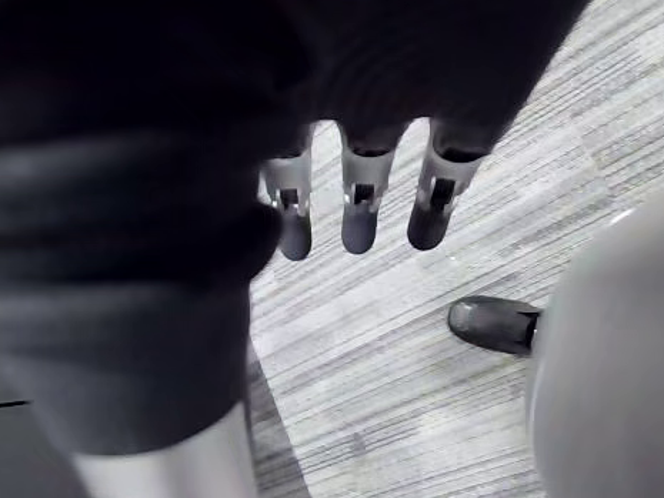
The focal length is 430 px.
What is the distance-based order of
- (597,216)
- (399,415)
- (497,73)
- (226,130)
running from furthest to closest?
(399,415) → (597,216) → (497,73) → (226,130)

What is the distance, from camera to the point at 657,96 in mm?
481

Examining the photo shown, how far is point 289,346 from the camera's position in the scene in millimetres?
668

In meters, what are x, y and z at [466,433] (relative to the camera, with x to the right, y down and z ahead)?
(0.177, 0.242, 0.540)

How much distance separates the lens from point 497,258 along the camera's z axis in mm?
545

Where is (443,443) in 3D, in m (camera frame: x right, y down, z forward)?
(0.150, 0.261, 0.552)

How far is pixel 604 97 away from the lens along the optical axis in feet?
1.656

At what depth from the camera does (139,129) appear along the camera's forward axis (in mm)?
49

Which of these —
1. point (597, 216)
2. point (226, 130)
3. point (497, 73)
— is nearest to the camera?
point (226, 130)

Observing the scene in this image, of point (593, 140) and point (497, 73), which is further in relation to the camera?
point (593, 140)

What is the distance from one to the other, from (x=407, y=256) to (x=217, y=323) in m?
0.548

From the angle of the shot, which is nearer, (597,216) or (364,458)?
(597,216)

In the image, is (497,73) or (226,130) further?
(497,73)

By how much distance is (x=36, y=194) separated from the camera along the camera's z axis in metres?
0.047

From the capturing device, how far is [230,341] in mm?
64

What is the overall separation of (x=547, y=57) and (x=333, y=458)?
64.2 cm

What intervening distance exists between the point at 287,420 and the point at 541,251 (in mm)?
442

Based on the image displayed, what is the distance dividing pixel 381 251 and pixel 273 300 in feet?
0.646

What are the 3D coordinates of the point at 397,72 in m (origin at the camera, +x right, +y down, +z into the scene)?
(0.011, -0.030, 0.077)

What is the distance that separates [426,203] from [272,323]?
0.556 meters

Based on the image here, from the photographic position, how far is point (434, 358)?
1.859 feet

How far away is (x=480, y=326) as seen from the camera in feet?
1.698

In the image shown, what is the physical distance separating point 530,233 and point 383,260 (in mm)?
191
